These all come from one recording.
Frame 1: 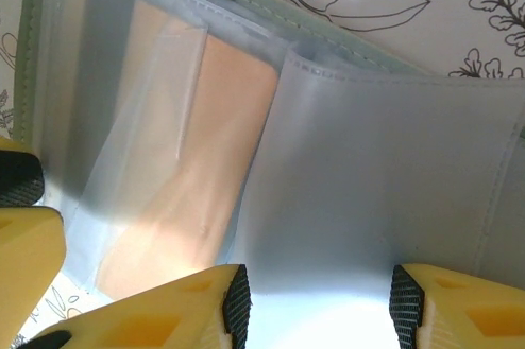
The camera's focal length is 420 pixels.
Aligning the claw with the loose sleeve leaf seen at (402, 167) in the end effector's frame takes 1.5 centimetres to the right and 2.9 centimetres up.
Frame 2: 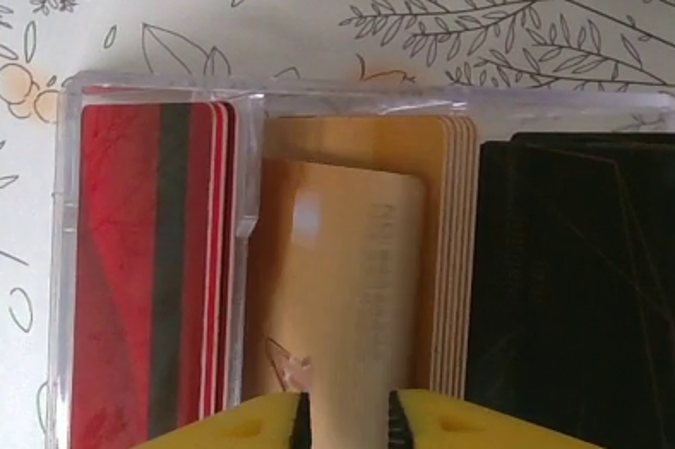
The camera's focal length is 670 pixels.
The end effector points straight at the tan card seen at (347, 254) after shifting 0.0 centimetres to the left and 1.1 centimetres up.
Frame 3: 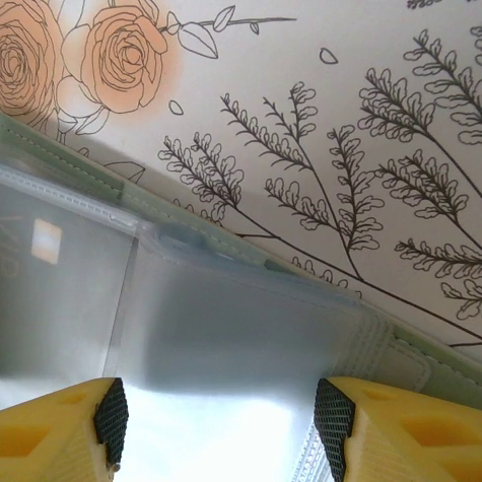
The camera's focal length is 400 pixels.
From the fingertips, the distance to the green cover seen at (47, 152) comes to 8.5 centimetres.
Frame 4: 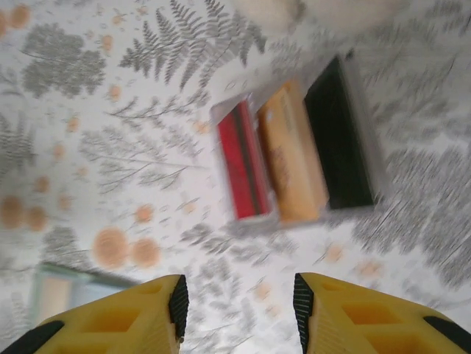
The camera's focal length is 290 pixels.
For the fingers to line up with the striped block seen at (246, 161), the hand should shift 0.6 centimetres to the right.
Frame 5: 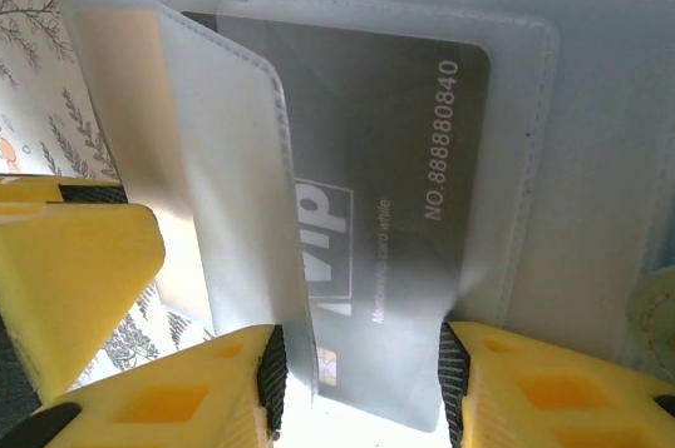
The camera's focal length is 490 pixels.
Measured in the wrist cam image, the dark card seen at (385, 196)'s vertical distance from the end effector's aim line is 2.9 centimetres up.
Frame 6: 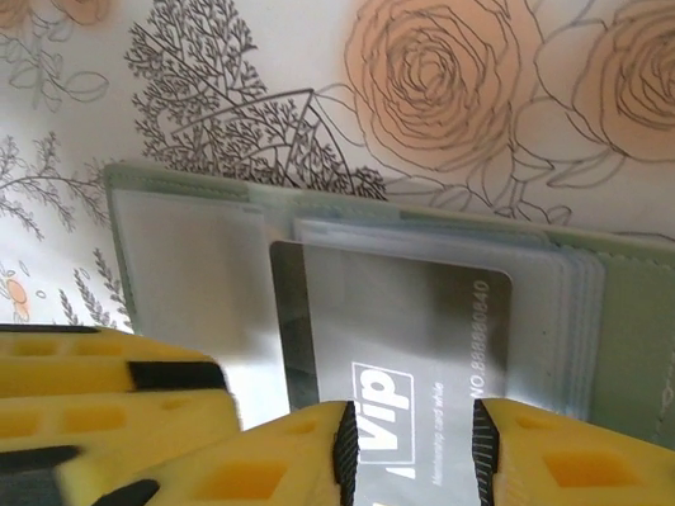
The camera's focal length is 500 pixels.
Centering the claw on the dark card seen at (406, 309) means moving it 0.2 centimetres to the left and 1.3 centimetres up.
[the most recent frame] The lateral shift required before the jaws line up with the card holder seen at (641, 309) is 4.0 centimetres to the right.
